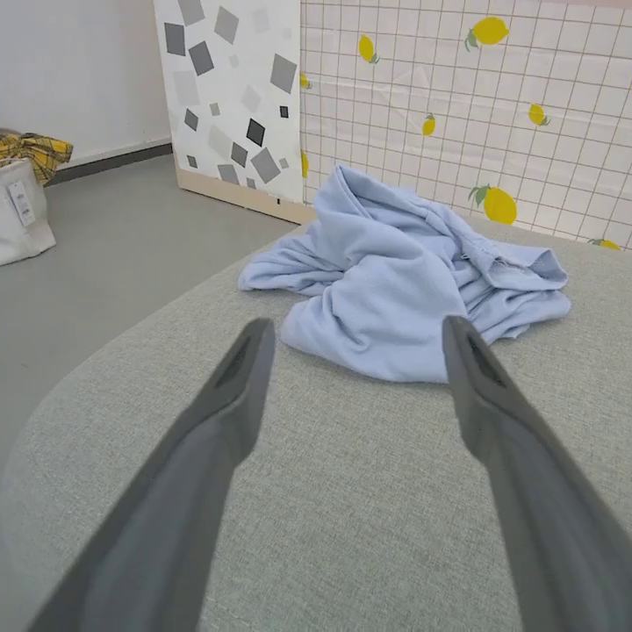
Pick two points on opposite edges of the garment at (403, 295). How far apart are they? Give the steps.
True span ~ 13.1 cm
Opposite edges: (370, 375), (441, 205)
Apparent span = sqrt((441 - 370)**2 + (375 - 205)**2) = 184 px
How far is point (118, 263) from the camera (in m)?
1.099
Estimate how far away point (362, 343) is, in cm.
28.1
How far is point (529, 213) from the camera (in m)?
0.954
